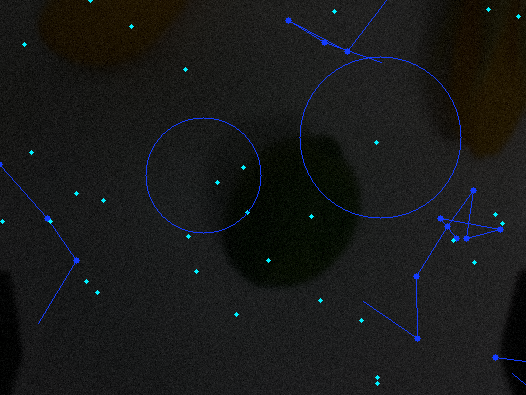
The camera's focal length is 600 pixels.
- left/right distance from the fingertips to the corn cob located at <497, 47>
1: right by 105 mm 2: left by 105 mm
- 1
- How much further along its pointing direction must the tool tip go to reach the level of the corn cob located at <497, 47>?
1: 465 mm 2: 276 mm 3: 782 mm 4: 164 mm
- 4
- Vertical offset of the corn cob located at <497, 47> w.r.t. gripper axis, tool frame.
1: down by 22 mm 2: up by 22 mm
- 2
